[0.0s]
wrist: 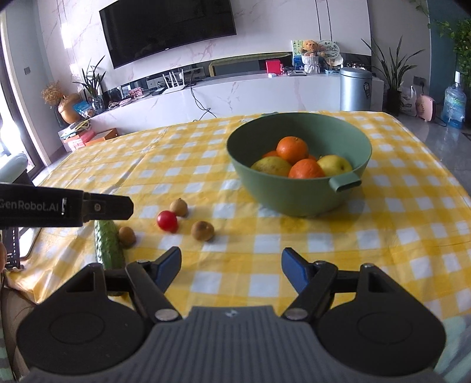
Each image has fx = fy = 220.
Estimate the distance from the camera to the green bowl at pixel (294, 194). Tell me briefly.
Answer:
About 22.7 cm.
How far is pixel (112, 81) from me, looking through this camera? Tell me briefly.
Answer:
186.1 cm.
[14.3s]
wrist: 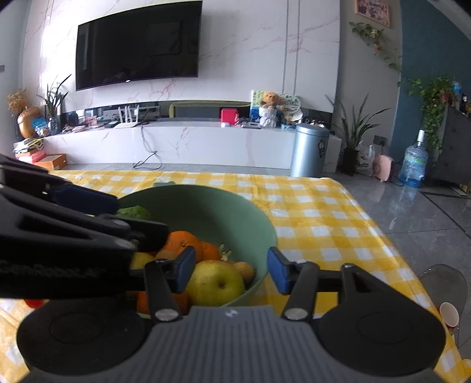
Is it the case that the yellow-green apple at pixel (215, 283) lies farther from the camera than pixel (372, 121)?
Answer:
No
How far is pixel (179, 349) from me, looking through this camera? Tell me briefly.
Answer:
Approximately 4.0 cm.
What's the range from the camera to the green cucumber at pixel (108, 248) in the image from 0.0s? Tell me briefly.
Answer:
Maybe 24.3 cm.
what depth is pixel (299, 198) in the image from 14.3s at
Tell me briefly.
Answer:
The depth is 44.6 cm.
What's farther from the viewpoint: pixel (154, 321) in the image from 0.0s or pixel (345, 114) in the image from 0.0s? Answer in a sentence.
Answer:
Pixel (345, 114) in the image from 0.0s is the more distant one.
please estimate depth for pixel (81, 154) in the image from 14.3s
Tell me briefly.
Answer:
Roughly 166.6 cm.
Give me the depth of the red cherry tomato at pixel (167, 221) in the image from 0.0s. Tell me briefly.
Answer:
29.0 cm or so.
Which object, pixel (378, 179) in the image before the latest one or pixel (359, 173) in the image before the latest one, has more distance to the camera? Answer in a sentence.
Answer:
The farther one is pixel (378, 179) in the image before the latest one.
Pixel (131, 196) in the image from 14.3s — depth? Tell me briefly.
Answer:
Depth: 25.9 cm.
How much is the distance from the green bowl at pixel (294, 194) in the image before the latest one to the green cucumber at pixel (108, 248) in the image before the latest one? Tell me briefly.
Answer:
Roughly 23.3 cm.
